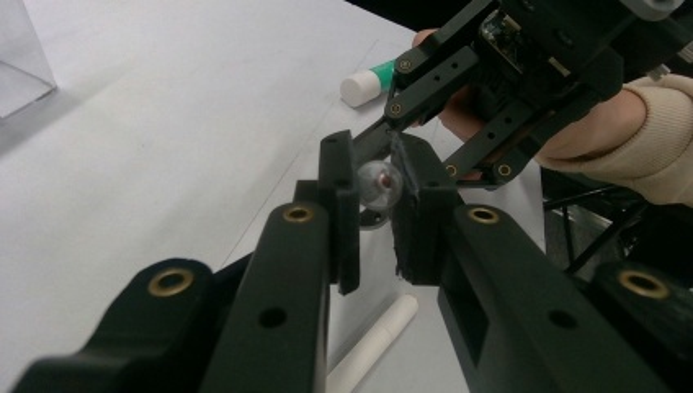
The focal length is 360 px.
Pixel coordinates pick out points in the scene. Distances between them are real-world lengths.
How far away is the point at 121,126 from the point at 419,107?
194mm

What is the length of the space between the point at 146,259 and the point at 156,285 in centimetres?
14.5

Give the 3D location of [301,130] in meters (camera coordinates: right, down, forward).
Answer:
(-0.035, -0.052, 0.278)

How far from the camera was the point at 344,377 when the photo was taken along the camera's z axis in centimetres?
16.6

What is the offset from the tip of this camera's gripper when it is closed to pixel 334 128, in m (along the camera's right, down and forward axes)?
(-0.015, -0.051, 0.182)

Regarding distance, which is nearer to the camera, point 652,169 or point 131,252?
point 131,252

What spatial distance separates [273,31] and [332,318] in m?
0.29

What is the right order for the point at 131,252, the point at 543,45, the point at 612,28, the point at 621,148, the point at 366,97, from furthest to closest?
the point at 366,97
the point at 621,148
the point at 131,252
the point at 543,45
the point at 612,28

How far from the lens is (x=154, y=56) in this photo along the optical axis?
284 millimetres

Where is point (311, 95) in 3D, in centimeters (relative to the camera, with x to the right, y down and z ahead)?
(-3.1, -8.8, 30.8)

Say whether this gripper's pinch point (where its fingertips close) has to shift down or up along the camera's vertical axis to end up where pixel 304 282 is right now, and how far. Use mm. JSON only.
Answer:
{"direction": "down", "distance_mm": 19}

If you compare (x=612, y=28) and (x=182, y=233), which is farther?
(x=182, y=233)

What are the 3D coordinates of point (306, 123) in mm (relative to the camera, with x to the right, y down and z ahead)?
(-32, -58, 284)

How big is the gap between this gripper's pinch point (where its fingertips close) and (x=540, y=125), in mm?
94

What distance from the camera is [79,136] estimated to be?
8.63 inches

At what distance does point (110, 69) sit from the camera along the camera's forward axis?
0.859ft

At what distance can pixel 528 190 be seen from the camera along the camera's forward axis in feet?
1.02

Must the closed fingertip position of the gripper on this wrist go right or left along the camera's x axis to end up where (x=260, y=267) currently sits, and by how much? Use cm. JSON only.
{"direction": "left", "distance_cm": 2.0}

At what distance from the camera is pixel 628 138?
218 mm

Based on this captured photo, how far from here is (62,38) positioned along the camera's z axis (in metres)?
0.27

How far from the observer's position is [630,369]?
45 millimetres

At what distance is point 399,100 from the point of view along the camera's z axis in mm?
164

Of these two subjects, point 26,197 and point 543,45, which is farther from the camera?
point 26,197

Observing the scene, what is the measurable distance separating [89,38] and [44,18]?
37 millimetres

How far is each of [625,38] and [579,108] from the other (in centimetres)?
3.4

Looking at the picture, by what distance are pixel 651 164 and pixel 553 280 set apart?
23.3 centimetres

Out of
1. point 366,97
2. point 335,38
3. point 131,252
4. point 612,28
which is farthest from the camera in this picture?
point 335,38
